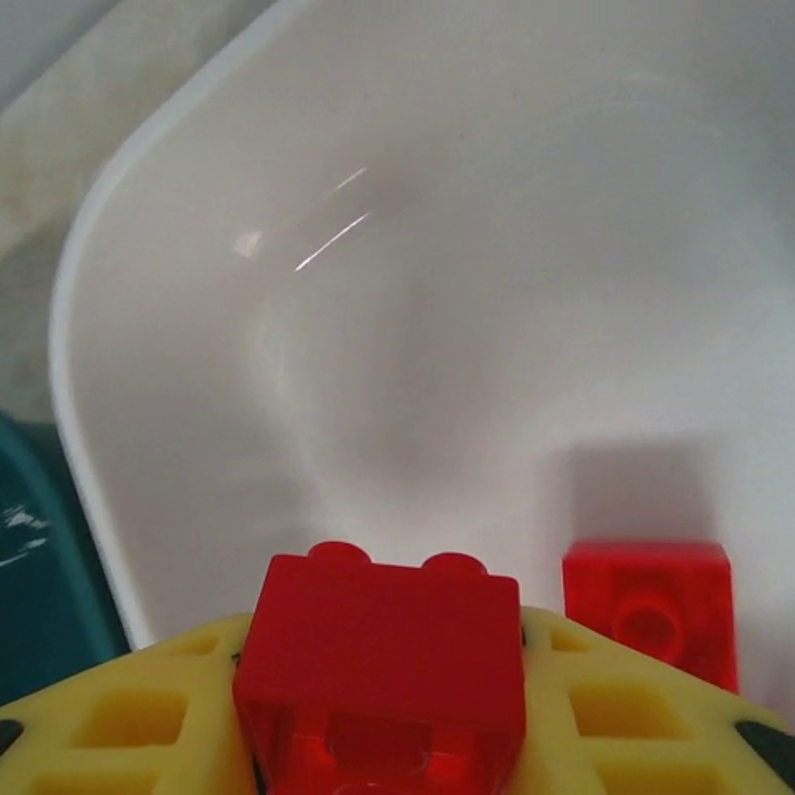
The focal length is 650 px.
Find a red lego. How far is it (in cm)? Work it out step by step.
Location: (385, 663)
Endpoints: (237, 669), (522, 669)
Apparent size = 522 − 237 = 285 px
Physical size ≈ 2.8 cm
Distance = focal length × physical size ÷ apparent size = 650 × 2.8 ÷ 285 = 6.4 cm
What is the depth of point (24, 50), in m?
0.224
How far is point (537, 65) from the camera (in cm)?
14.2
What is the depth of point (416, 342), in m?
0.172
